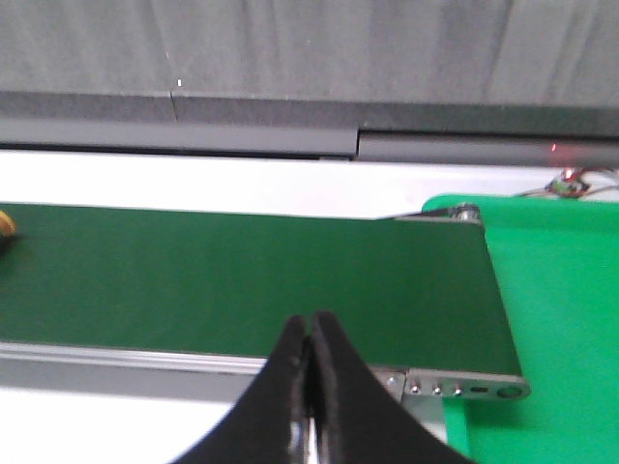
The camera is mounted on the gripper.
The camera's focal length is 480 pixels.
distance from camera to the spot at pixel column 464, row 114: 0.542m
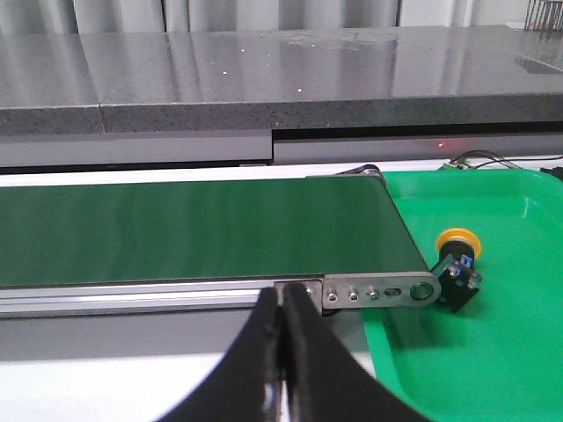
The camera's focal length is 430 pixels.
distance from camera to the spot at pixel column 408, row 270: 0.303m
